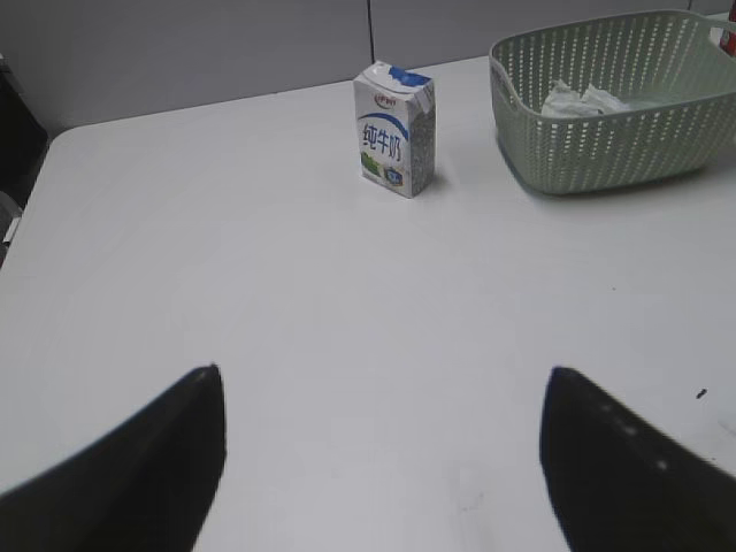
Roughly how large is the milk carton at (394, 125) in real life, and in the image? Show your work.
Physical span: about 11.5 cm
Edges: (394, 66), (394, 191)
Span in the image = 191 - 66 = 125 px
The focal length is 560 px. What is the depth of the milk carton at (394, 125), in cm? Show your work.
Distance from the camera = focal length * physical span / span in the image = 560 * 11.5 / 125 = 51.5 cm
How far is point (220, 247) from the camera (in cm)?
50.6
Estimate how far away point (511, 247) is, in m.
0.477
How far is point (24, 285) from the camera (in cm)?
49.0
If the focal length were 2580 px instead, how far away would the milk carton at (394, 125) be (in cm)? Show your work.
Distance from the camera = focal length * physical span / span in the image = 2580 * 11.5 / 125 = 237.4 cm
